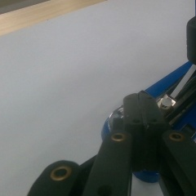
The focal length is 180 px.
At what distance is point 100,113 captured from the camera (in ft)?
0.498

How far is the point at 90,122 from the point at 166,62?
0.362ft

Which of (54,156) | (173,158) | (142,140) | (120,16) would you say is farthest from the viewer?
(120,16)

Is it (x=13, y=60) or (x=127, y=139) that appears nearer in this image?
(x=127, y=139)

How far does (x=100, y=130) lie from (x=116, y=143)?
0.244ft

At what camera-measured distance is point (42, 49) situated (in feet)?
0.686

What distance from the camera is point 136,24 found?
240 millimetres

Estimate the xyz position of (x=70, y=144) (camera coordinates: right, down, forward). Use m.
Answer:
(-0.020, 0.035, 0.135)

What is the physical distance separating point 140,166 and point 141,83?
0.345ft

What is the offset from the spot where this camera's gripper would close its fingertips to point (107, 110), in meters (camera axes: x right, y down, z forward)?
(-0.015, 0.003, 0.041)

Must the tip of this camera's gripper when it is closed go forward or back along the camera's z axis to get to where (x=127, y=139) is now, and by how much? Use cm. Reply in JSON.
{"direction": "back", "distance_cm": 4.3}

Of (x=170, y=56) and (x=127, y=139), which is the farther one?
(x=170, y=56)

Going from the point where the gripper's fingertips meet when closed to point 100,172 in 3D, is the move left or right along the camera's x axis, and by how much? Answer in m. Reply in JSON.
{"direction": "left", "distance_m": 0.023}

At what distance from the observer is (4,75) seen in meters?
0.185

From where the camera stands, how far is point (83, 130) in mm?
142

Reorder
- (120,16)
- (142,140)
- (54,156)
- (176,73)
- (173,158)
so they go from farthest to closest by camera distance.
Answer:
(120,16) > (176,73) > (54,156) > (142,140) > (173,158)

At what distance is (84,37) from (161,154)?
185 mm

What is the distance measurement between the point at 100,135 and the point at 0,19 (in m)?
0.270

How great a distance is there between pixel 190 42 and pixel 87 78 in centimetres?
11.1

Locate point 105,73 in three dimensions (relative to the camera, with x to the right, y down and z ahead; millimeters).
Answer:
(8, -25, 182)

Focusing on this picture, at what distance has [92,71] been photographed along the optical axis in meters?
0.184

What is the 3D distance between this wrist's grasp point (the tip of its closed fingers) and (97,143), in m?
0.042

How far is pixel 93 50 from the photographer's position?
20.6cm

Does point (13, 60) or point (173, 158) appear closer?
point (173, 158)

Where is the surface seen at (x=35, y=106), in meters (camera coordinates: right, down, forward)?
(-0.053, 0.007, 0.159)

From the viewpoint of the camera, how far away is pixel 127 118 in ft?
0.272

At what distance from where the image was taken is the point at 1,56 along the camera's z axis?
20.3 centimetres
